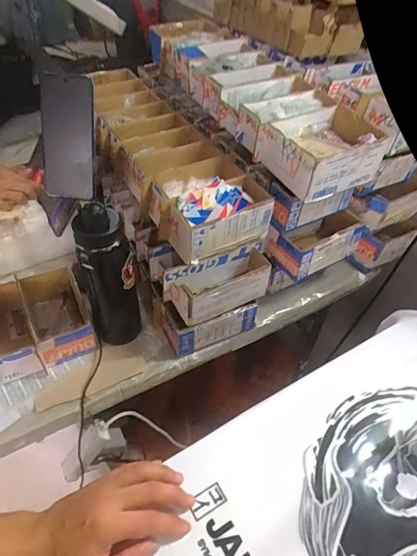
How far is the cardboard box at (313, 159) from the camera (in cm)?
63.6
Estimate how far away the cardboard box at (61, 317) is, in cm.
68.4
